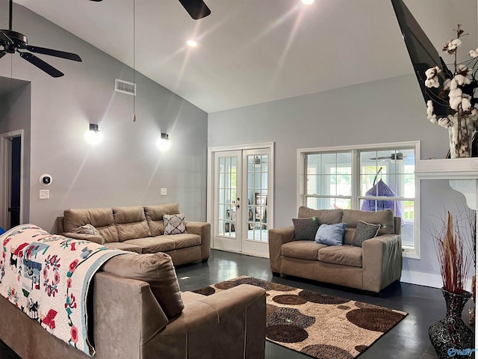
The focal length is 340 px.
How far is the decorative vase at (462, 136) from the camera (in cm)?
173.3
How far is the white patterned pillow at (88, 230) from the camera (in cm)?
475.4
